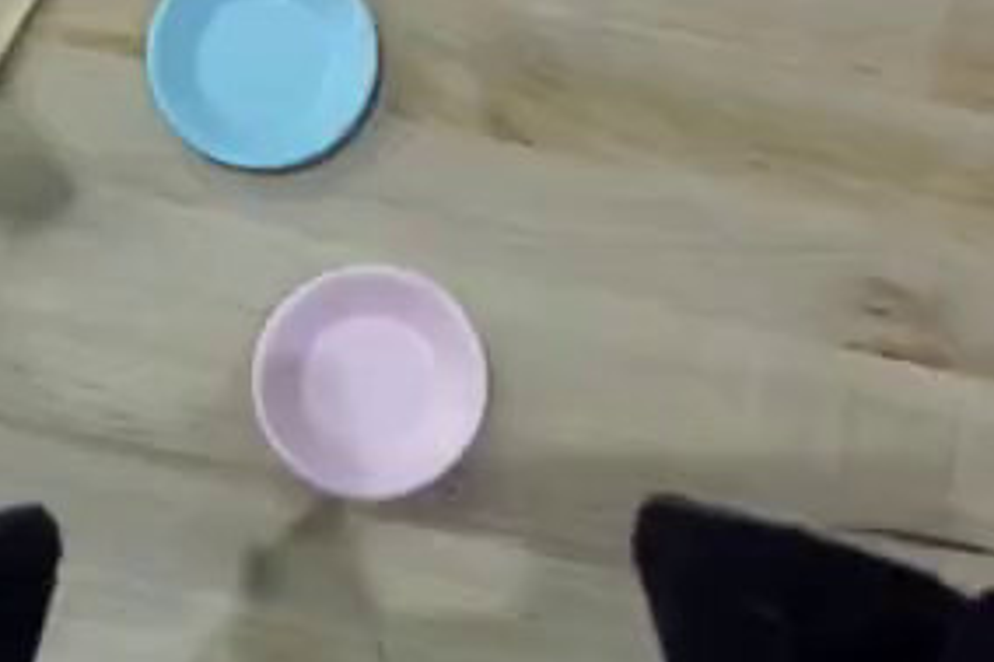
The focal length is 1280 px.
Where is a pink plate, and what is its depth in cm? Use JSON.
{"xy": [372, 352], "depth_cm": 43.1}
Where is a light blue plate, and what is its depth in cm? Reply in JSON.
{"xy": [264, 26], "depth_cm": 44.1}
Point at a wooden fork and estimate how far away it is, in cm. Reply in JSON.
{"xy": [8, 15], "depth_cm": 44.5}
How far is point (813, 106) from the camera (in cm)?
44.0
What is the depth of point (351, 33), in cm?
43.5
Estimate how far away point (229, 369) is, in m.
0.44
